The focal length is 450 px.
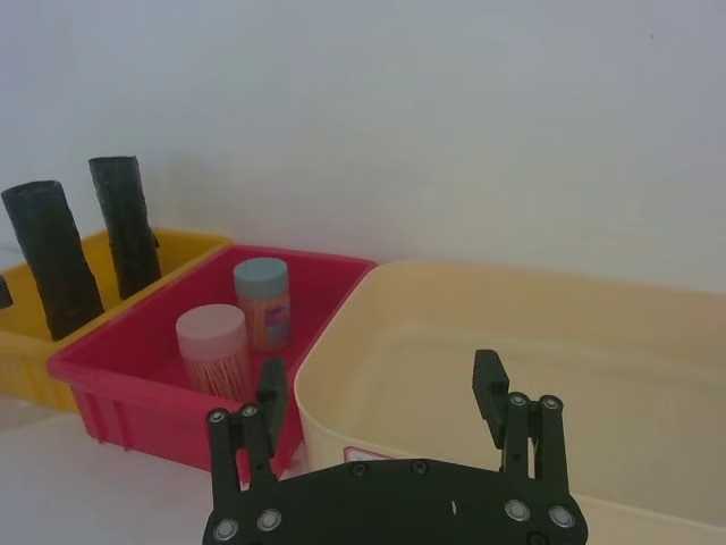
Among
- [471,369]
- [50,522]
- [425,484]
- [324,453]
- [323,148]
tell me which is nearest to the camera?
[425,484]

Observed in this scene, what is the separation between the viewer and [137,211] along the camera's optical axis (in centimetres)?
45.7

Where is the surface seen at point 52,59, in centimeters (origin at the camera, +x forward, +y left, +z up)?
(50.7, 35.9, 24.5)

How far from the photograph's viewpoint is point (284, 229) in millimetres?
493

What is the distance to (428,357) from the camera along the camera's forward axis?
0.409 metres

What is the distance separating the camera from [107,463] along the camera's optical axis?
30.7 cm

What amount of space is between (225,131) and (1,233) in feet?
1.445

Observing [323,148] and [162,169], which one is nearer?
[323,148]

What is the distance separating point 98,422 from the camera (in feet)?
1.011

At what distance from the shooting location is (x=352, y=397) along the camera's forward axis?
1.174ft

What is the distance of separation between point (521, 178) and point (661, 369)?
204mm

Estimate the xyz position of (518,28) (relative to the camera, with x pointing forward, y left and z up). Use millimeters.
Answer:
(345, -120, 190)

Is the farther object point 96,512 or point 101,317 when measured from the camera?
point 101,317

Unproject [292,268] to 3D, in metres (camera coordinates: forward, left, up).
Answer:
(0.477, 0.078, 0.004)

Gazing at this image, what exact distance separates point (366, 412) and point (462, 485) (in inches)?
9.76

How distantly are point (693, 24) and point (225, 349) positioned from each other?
393 millimetres

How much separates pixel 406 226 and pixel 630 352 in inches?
9.23

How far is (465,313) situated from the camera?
435 millimetres

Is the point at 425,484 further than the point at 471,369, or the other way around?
the point at 471,369

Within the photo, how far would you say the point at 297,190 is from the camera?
47.0cm

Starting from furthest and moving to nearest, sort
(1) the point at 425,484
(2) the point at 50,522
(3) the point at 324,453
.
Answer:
(2) the point at 50,522
(3) the point at 324,453
(1) the point at 425,484

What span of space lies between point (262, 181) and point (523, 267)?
0.927 feet

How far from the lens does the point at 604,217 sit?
0.385m
